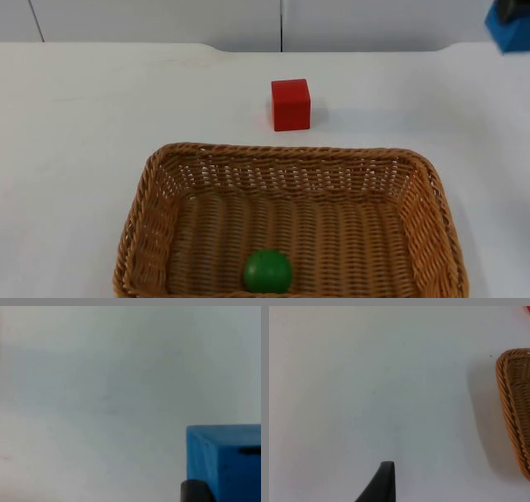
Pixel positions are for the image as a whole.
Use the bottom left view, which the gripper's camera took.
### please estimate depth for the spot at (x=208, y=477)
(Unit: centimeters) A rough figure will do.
roughly 11 centimeters

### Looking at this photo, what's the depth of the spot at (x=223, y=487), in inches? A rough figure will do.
roughly 4 inches

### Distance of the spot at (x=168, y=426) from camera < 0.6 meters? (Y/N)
Y

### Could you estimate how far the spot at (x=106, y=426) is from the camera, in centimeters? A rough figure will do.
roughly 34 centimeters

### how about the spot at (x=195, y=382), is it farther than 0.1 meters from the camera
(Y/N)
Y

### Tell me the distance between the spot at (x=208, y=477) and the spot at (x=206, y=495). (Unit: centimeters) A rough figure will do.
roughly 1 centimeter

